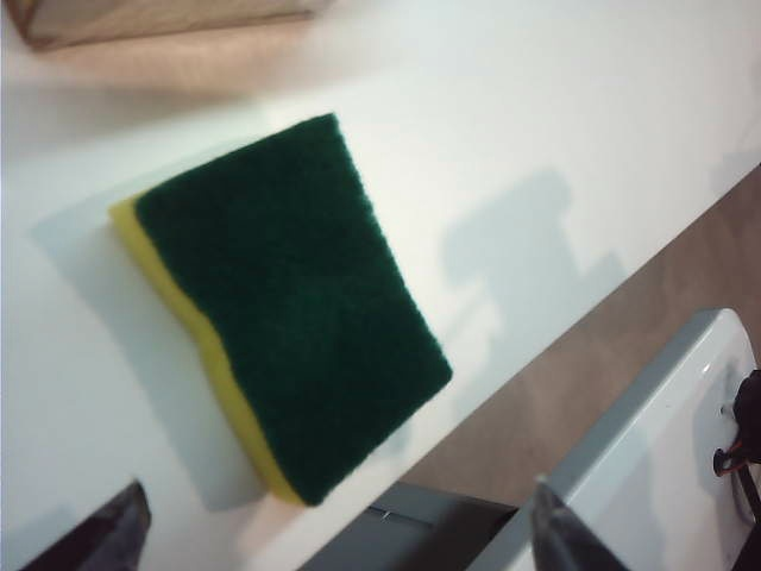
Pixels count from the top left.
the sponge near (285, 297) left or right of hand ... left
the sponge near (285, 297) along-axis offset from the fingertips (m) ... 0.073
